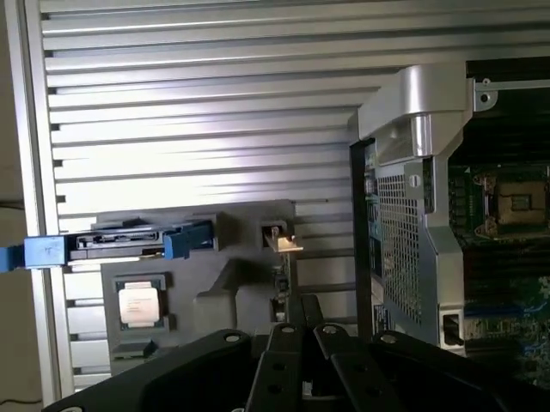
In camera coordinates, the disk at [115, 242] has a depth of 22 cm.
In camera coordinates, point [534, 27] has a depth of 37 cm.
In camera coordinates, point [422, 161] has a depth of 22 cm.
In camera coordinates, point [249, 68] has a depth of 37 cm.
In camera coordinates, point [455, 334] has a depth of 22 cm.
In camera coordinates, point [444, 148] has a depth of 22 cm.
